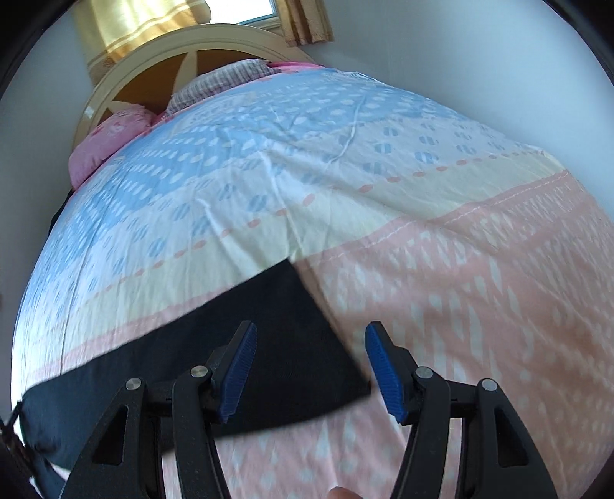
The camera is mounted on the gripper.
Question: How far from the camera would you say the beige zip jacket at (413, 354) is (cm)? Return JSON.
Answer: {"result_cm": null}

Question: Between point (399, 229) and point (300, 128), which is further from where the shot was taken? Return JSON.
Answer: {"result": "point (300, 128)"}

Question: Locate a bed with one point. Return JSON.
Answer: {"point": [479, 268]}

Question: If I'm looking through this camera, how far away is point (346, 324) (cm)? Return JSON.
Answer: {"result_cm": 15.3}

